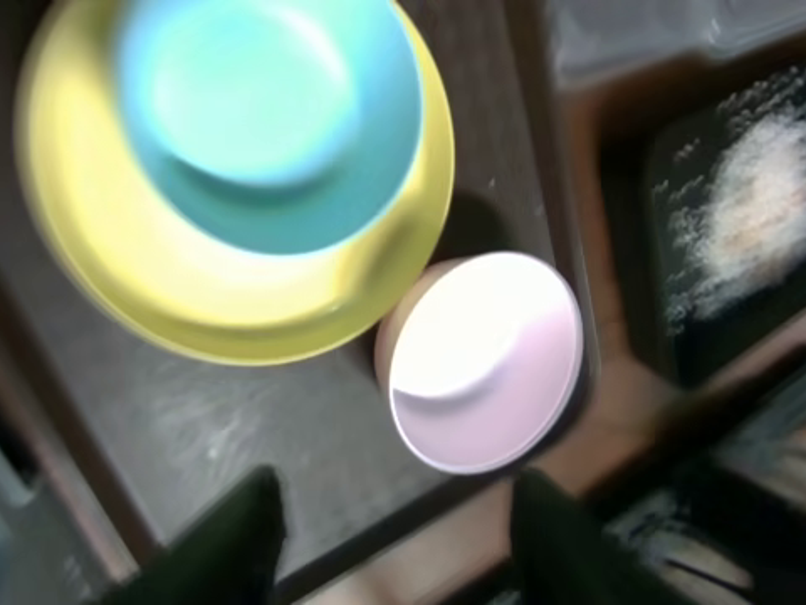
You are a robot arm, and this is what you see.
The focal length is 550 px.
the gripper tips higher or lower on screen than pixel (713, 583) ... higher
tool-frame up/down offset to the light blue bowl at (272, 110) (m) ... up 0.042
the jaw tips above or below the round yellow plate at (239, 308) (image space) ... below
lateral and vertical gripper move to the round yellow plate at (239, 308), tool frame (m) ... left 0.073, down 0.047
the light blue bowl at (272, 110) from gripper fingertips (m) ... 0.204
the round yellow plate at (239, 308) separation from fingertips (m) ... 0.188
